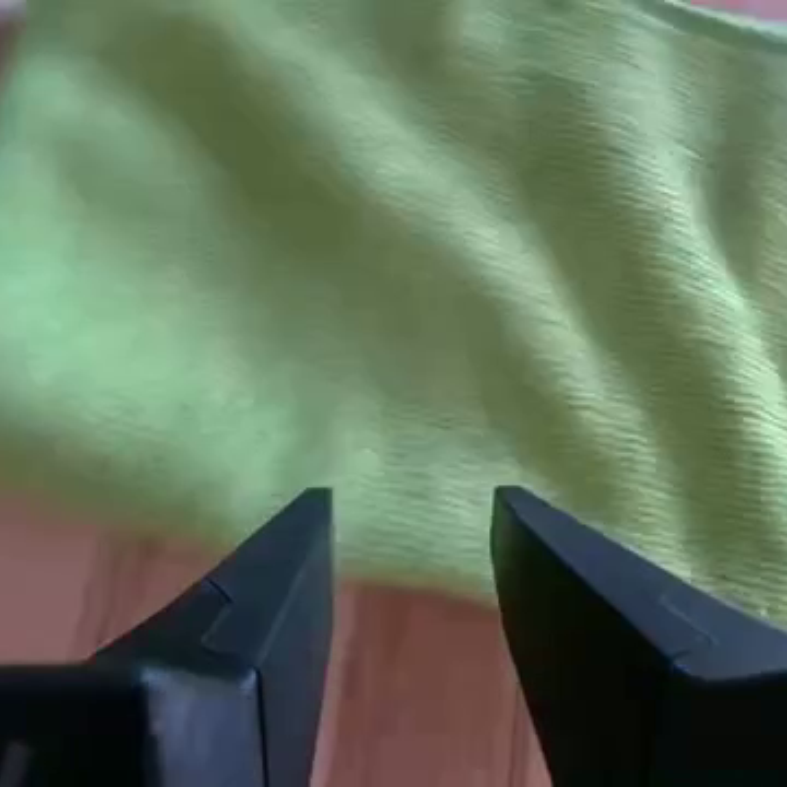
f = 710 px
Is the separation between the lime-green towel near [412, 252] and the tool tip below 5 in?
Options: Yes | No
Yes
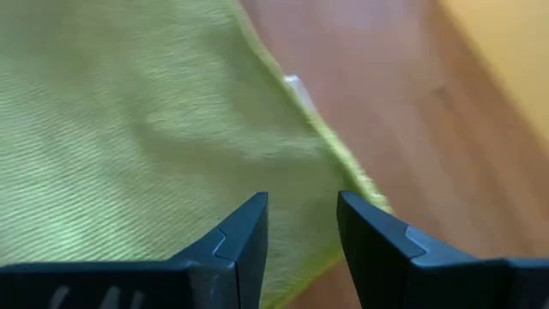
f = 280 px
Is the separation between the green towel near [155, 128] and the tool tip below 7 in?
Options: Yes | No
Yes
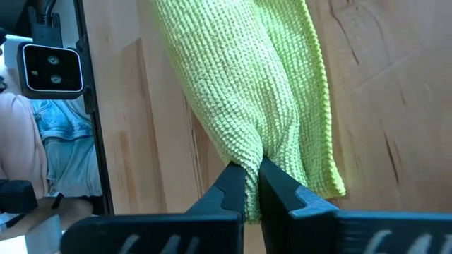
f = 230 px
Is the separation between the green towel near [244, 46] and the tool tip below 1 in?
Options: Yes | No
No
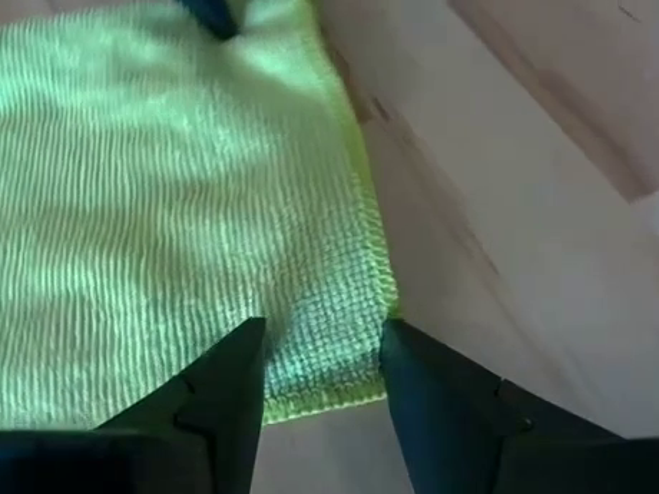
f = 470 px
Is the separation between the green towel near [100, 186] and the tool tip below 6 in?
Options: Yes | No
Yes
